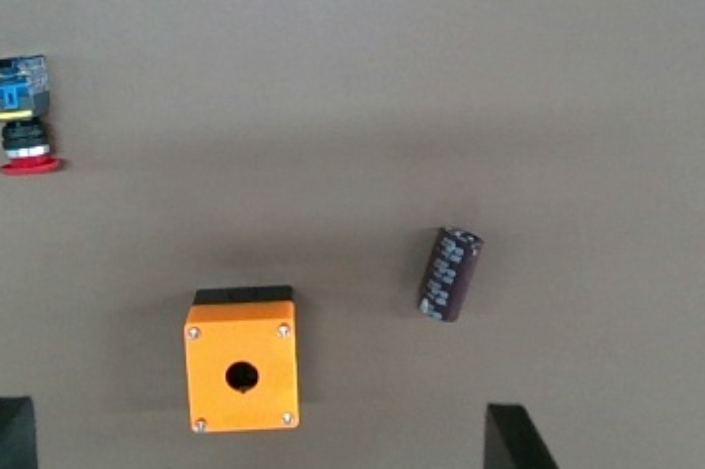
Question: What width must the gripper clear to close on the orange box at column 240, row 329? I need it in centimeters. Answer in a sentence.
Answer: A grasp on the orange box at column 240, row 329 requires a jaw opening of about 7.2 cm.

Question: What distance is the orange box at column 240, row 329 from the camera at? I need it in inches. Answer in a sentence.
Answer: The camera sees the orange box at column 240, row 329 at a depth of 19.8 in.

